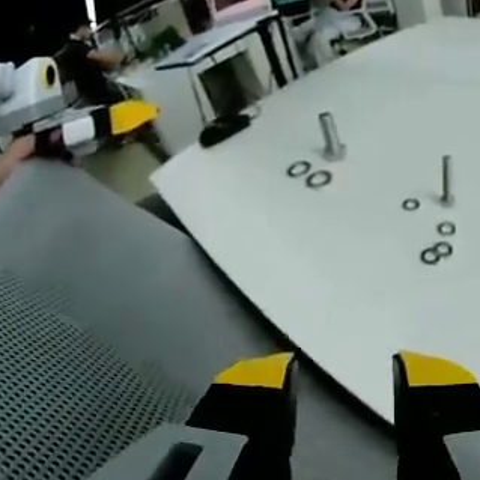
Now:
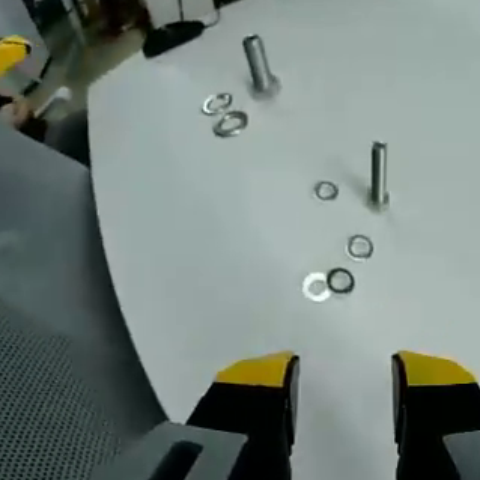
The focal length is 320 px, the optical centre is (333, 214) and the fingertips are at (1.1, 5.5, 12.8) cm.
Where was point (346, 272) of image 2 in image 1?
[445, 243]
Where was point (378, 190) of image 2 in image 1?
[448, 192]
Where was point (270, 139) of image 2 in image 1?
[353, 183]
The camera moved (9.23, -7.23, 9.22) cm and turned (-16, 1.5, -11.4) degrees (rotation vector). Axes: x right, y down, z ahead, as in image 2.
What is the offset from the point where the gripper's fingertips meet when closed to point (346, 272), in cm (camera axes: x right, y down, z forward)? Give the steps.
Same point in image 1: (445, 243)
Lens distortion: small
With the camera's turn undone = (445, 243) rotated by (16, -1.5, 11.4) degrees = (437, 174)
Shift in y = 174 − 272 = -98 px
Pixels from centre = 174 − 214 = -40 px
Depth = (focal length × move down − pixels from centre × move ahead) / shift = (320 × (-7.23) − (-40) × 9.22) / (-98) = (-2313.6 − (-368.8)) / (-98) = -1944.8 / (-98) = 19.8 cm
Right of the camera = (x − centre x) × depth / focal length = (346 − 333) × 19.8 / 320 = 0.8 cm
Down from the camera = (y − centre y) × depth / focal length = (272 − 214) × 19.8 / 320 = 3.6 cm
Offset = (right, down, depth) − fingertips = (0.8, 3.6, 19.8) − (1.1, 5.5, 12.8) = (-0.3, -1.9, 7.0) cm
If I closed now, would that point be between the fingertips? no
